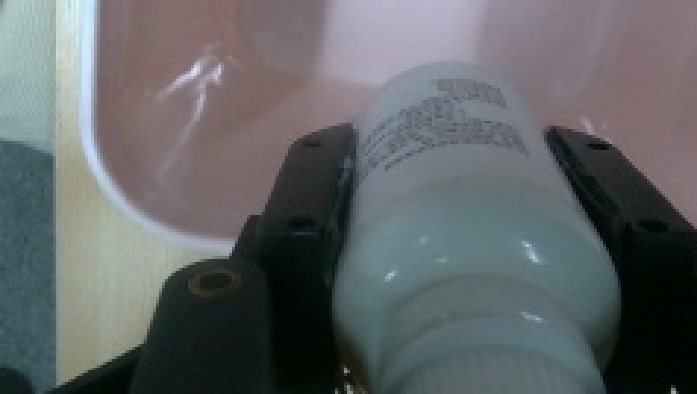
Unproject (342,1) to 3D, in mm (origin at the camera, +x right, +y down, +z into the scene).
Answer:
(-2, -73, 235)

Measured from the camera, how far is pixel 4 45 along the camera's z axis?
285mm

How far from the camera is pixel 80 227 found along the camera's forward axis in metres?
0.281

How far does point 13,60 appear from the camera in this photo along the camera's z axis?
0.289 meters

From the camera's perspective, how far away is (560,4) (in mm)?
233

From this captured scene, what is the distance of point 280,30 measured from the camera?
240 mm

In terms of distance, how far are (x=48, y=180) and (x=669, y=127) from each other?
0.861m

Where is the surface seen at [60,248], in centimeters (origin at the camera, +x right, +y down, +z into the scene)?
(-12.4, 2.2, 28.5)

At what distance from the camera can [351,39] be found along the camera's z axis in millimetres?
241

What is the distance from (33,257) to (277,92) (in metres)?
0.853

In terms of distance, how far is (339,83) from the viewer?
25.0 cm

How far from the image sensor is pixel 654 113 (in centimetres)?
25.1

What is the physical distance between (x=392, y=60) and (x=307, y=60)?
0.108 feet

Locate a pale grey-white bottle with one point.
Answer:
(466, 242)
